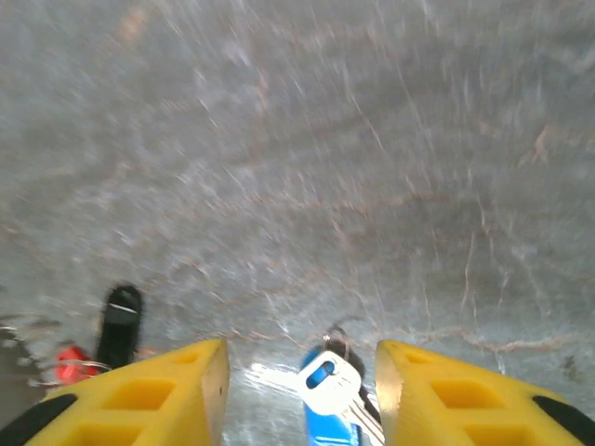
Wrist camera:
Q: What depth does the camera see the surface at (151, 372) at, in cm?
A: 7.2 centimetres
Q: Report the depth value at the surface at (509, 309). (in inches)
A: 4.9 inches
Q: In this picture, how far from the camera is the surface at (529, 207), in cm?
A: 12.2 centimetres
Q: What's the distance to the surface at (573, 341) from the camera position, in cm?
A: 11.8 centimetres
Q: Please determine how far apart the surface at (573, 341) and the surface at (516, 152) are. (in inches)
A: 2.6 inches
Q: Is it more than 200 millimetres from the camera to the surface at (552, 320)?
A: no
